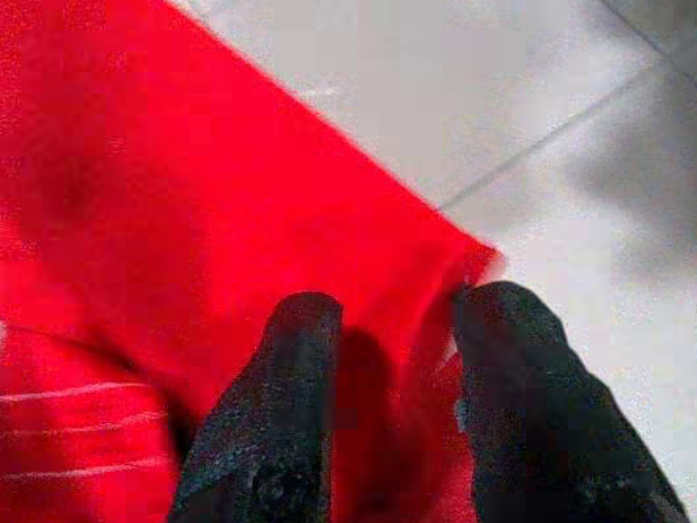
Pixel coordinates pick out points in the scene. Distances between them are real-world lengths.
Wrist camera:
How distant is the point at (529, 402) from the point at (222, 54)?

Approx. 3.8 in.

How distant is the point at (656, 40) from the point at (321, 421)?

Approx. 38.0 in.

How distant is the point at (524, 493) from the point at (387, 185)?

Approx. 2.6 in.

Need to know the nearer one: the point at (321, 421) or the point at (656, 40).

The point at (321, 421).

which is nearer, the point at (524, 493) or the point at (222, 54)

The point at (524, 493).

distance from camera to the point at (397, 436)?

Approx. 4.3 in.

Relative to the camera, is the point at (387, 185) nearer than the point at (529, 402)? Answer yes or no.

No.

